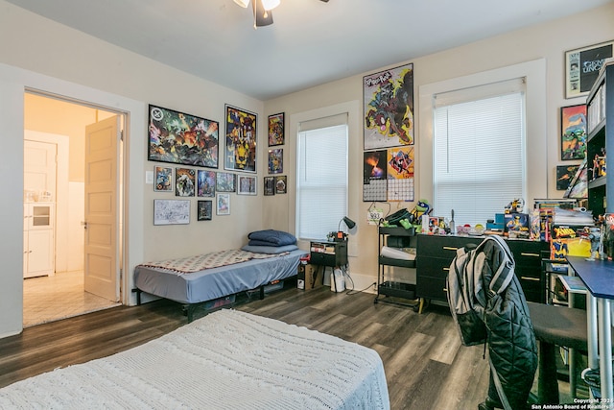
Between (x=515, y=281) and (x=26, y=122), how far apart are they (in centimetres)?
672

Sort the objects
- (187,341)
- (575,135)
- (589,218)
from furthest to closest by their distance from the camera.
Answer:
(575,135) → (589,218) → (187,341)

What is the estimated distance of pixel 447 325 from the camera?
2.89 m

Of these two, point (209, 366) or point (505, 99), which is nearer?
point (209, 366)

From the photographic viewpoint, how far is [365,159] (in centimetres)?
410

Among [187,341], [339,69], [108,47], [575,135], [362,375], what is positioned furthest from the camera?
[339,69]

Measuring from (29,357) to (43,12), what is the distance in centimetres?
299

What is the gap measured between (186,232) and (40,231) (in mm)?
2777

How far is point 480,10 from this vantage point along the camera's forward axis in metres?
2.78

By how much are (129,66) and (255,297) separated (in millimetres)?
3126

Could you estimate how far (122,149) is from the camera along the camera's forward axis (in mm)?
3531

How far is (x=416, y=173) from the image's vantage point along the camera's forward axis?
3.71 m

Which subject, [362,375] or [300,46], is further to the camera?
[300,46]

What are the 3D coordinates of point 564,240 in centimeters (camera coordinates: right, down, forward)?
(184, 25, 216)

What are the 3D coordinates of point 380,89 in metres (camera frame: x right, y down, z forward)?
(0.97, -1.51, 3.97)

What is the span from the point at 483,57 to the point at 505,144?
3.29 feet

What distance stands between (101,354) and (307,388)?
2171mm

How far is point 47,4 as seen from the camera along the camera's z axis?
8.80 ft

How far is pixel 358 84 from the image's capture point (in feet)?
13.7

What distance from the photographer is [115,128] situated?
11.6ft

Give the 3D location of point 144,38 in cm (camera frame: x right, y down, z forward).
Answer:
(-174, -178, 324)

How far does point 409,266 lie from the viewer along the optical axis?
3389 mm
